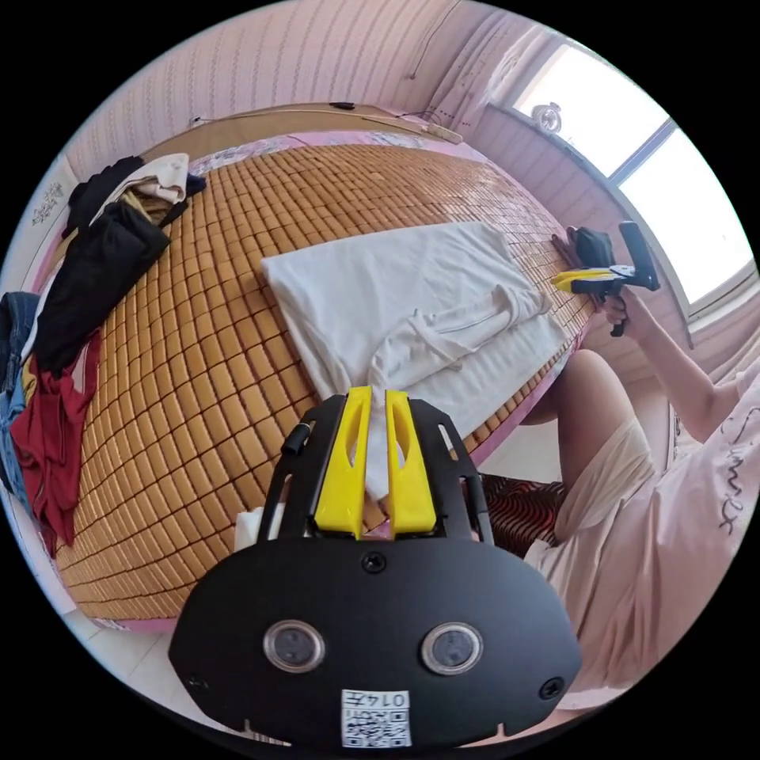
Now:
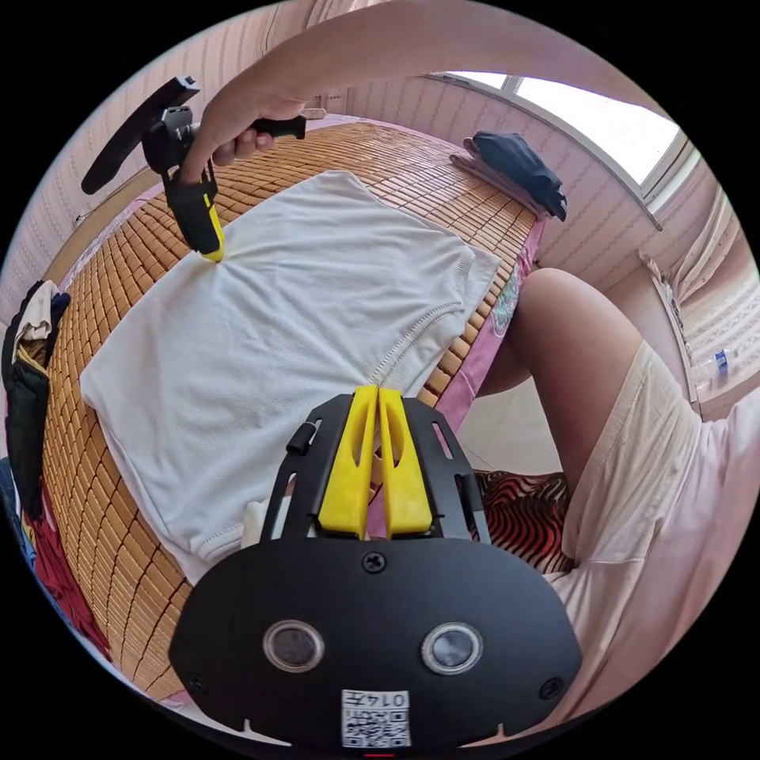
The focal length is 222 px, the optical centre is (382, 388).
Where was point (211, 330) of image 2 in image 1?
[419, 303]
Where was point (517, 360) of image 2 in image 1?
[551, 405]
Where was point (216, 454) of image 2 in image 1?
[417, 380]
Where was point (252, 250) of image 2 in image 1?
[441, 262]
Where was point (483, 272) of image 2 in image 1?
[557, 340]
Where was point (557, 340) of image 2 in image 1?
[582, 398]
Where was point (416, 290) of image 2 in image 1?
[524, 337]
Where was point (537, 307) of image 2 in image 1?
[575, 373]
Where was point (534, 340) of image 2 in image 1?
[568, 393]
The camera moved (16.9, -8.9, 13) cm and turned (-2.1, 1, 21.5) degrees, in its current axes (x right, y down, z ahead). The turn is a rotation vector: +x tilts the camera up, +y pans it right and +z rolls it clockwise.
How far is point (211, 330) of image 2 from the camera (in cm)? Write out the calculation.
Same point in image 1: (419, 303)
Lens distortion: too large to triangulate
Depth ~ 18.0 cm
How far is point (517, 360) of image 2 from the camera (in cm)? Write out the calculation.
Same point in image 1: (551, 405)
Lens distortion: too large to triangulate
Depth ~ 37.2 cm
